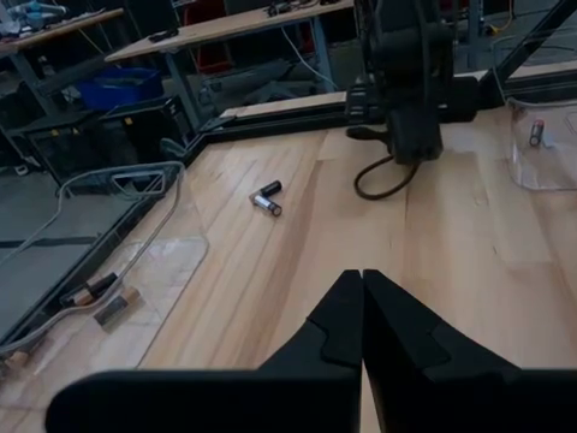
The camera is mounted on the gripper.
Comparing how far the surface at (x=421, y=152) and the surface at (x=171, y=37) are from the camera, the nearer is the surface at (x=421, y=152).
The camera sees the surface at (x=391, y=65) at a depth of 38.2 cm.
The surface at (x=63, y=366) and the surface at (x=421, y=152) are 42.9 cm apart.
